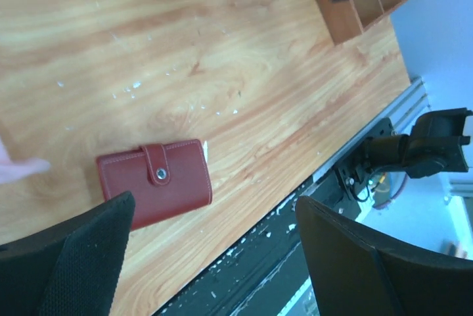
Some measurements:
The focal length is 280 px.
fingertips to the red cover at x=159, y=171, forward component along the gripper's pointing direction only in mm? 82 millimeters
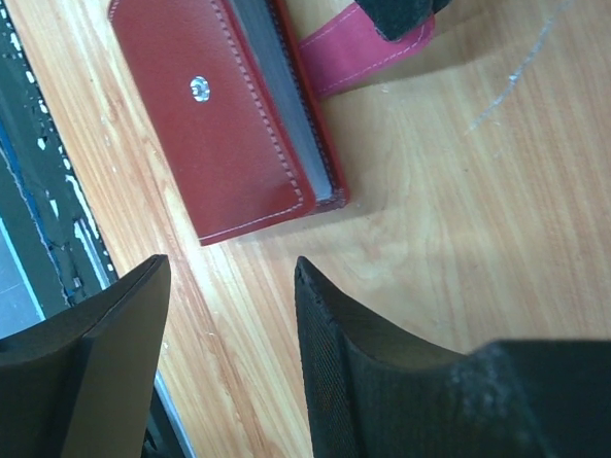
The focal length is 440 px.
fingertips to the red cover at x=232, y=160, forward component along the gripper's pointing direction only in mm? 33 millimeters
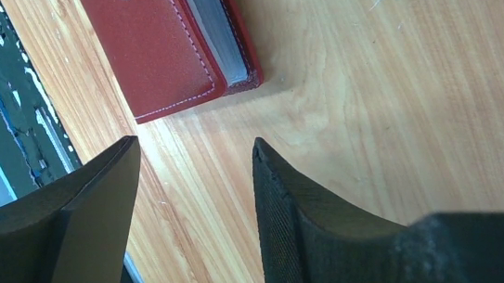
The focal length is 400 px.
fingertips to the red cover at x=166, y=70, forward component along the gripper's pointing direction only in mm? 24 millimeters
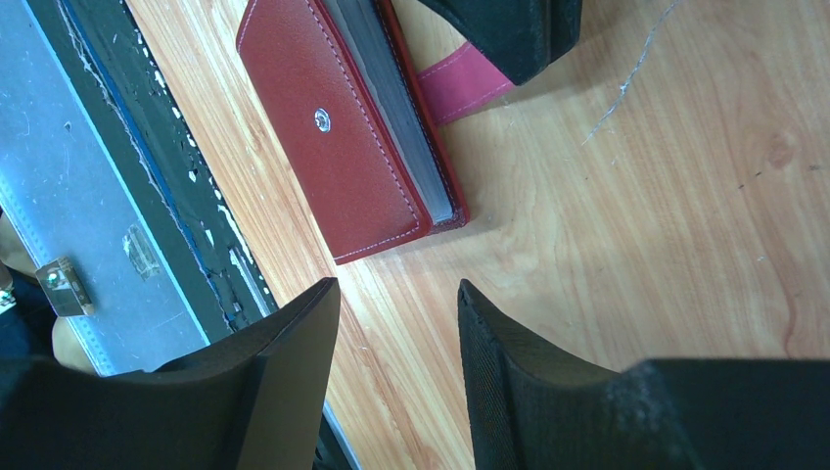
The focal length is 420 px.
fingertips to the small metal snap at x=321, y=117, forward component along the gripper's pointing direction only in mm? 49 millimeters
